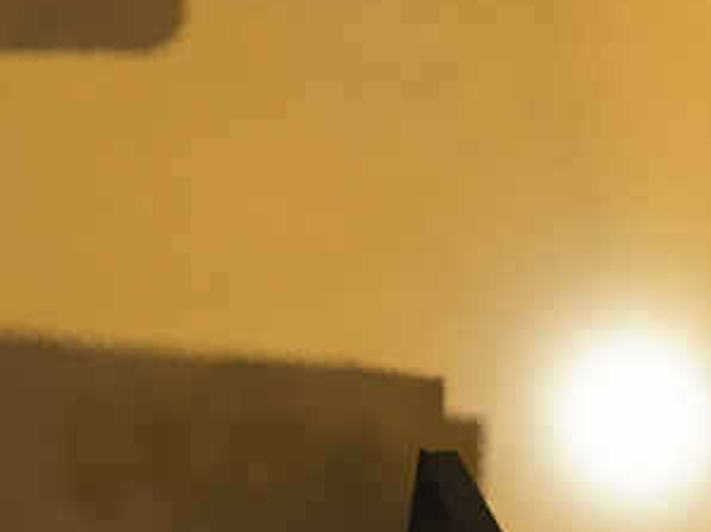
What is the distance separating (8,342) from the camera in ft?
0.389

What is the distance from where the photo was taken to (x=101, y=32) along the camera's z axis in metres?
0.115

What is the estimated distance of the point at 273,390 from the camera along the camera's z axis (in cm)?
11.8

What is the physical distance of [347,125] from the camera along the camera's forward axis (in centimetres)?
11.5

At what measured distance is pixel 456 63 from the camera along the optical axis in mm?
114

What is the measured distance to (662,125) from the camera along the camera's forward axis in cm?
11.5

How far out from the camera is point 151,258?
0.384 ft
